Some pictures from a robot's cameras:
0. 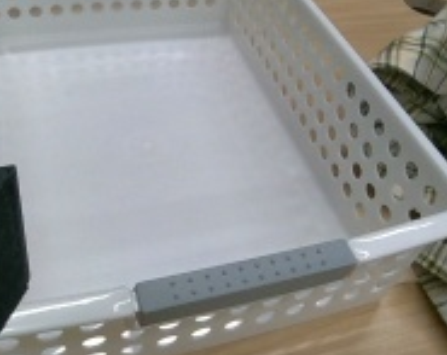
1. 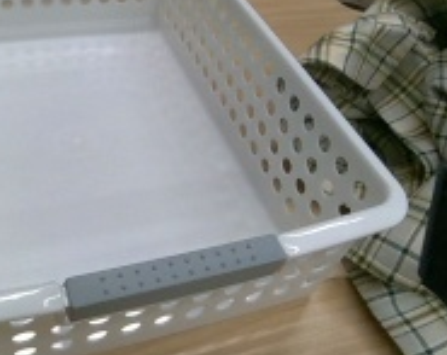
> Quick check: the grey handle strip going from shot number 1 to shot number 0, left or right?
right
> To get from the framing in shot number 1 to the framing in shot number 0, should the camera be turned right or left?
left
